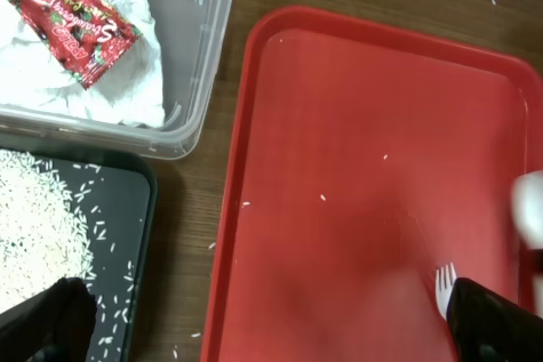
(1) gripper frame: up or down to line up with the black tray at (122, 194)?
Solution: down
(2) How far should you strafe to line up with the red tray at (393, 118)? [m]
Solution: 0.111 right
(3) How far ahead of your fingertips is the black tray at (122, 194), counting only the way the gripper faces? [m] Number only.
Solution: 0.176
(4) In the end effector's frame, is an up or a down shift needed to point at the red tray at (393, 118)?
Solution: down
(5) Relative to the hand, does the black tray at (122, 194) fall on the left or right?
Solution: left
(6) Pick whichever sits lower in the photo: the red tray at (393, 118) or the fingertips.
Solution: the fingertips
